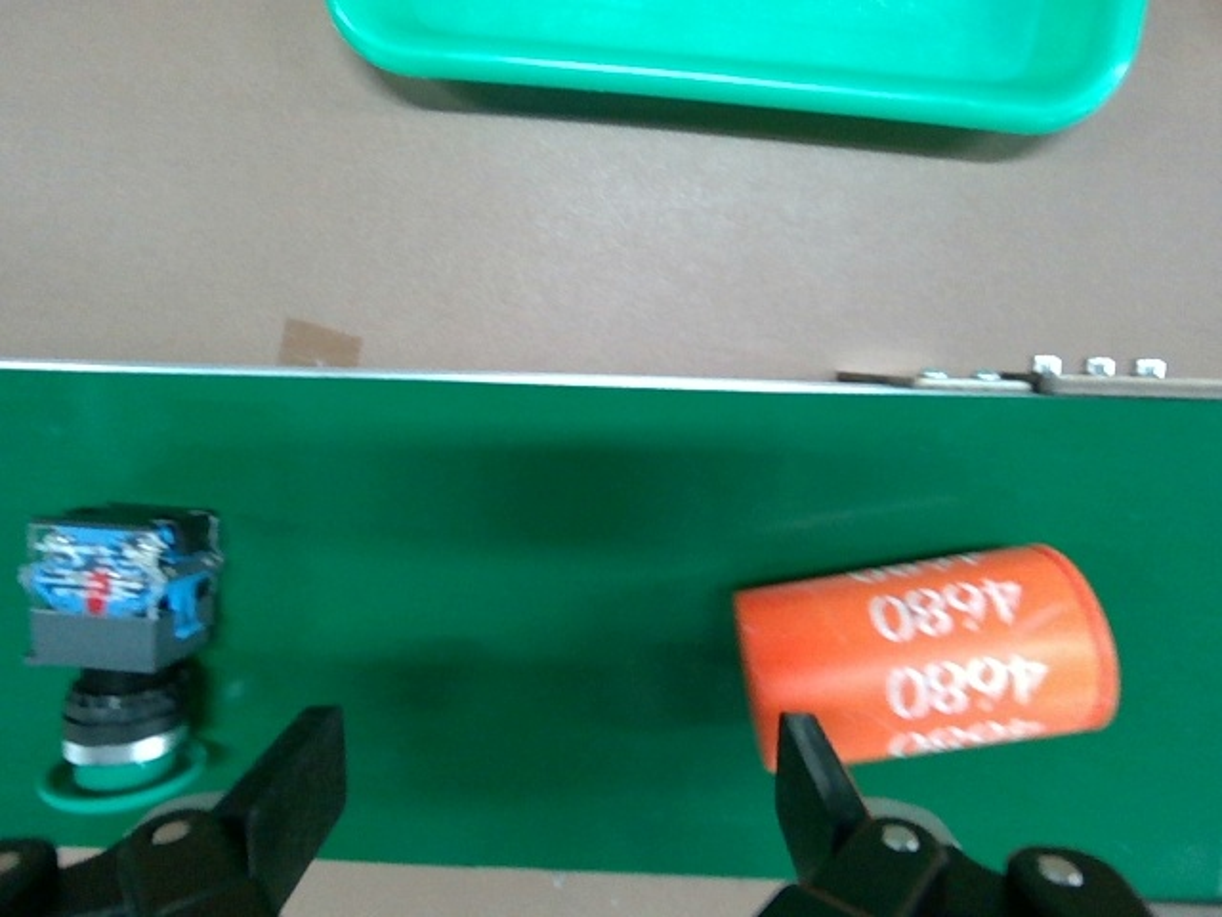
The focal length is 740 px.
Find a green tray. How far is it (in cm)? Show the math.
Location: (995, 65)
Edges: (377, 66), (1127, 66)
Size in the image = 1127 - 377 = 750 px
True size ≈ 23.3 cm
Depth = focal length * true size / size in the image = 740 * 23.3 / 750 = 23.0 cm
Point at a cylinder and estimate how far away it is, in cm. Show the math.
Location: (965, 650)
Edges: (747, 682), (1108, 630)
Size in the image = sqrt((1108 - 747)^2 + (682 - 630)^2) = 365 px
True size ≈ 8.8 cm
Depth = focal length * true size / size in the image = 740 * 8.8 / 365 = 17.8 cm
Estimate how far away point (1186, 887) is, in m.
0.22
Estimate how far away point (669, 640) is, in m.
0.21
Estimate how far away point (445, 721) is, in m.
0.22
